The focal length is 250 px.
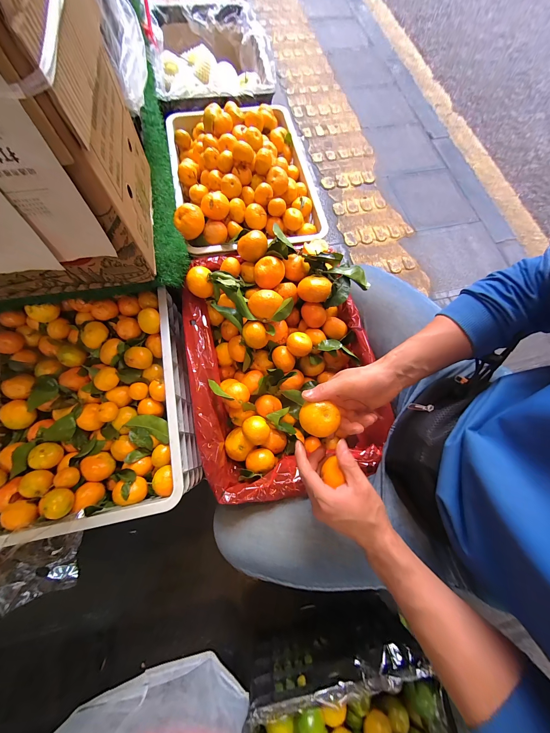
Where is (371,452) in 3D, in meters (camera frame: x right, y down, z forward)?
(0.177, 0.157, 0.468)

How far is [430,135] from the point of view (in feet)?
3.871

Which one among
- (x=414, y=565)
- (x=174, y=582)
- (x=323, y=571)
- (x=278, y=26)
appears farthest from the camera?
(x=278, y=26)

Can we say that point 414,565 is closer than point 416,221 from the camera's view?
Yes

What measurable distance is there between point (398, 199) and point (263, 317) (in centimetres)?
92.5

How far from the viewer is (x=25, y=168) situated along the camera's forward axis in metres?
0.250

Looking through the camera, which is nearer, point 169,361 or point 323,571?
point 323,571

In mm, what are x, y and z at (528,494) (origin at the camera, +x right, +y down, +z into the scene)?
(235, 119, 236)

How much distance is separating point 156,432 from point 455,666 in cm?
50.0

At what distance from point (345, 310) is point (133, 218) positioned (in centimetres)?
41.6

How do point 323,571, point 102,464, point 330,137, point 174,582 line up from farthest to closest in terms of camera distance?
point 330,137 > point 174,582 > point 102,464 > point 323,571

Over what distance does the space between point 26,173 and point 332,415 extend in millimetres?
425

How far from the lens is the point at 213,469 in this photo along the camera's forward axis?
0.451 m

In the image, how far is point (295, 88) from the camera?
122.4cm

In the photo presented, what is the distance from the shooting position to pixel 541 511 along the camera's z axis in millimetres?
224

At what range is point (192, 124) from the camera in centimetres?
69.7

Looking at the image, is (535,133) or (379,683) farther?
(535,133)

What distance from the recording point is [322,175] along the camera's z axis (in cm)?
105.1

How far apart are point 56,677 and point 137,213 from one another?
0.953m

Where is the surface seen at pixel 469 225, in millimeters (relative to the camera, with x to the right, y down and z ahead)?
(773, -561, 1012)

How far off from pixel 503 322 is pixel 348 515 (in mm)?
311

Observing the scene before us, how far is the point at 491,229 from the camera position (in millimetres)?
1035

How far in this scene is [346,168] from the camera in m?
1.059
